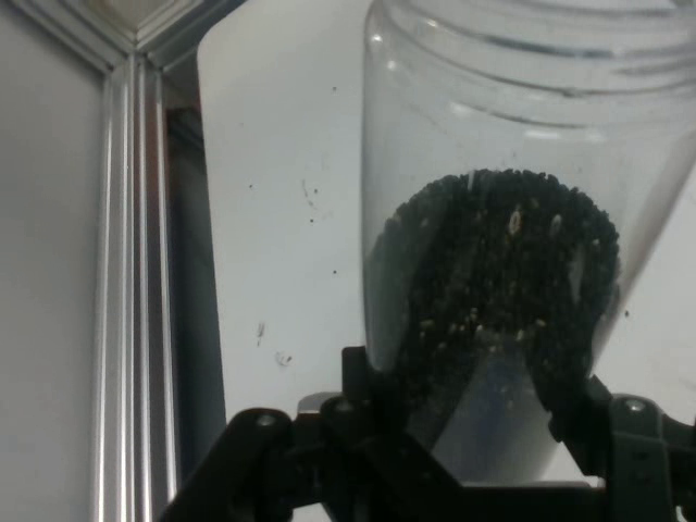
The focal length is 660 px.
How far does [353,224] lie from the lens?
50.4 centimetres

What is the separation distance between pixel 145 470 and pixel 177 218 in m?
0.36

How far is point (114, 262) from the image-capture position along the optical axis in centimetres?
71.2

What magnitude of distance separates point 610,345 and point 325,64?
0.38m

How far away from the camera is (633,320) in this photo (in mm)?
360

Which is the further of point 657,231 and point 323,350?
point 323,350

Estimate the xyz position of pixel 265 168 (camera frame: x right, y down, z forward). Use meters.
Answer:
(-0.074, -0.084, 0.593)

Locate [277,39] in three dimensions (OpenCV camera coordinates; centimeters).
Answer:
(-7.1, -22.5, 67.1)

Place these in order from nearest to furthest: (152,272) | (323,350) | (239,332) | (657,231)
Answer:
(657,231) < (323,350) < (239,332) < (152,272)

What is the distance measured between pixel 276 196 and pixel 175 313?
234mm

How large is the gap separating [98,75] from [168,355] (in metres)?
0.46

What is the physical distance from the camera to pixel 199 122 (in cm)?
103.6

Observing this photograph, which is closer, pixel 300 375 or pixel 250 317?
pixel 300 375

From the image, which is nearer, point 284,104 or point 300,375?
point 300,375

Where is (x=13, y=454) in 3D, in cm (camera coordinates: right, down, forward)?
(-27.7, 16.0, 55.0)

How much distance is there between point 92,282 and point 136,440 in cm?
20.0

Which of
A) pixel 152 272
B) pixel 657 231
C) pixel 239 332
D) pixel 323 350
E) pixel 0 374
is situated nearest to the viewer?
pixel 657 231

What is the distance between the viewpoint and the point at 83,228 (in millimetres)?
747

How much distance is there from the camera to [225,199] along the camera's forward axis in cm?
60.5

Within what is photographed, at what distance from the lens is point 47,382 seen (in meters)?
0.61

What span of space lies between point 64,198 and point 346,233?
40.2 centimetres

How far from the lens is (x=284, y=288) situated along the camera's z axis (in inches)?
20.31

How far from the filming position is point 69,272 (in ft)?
2.29
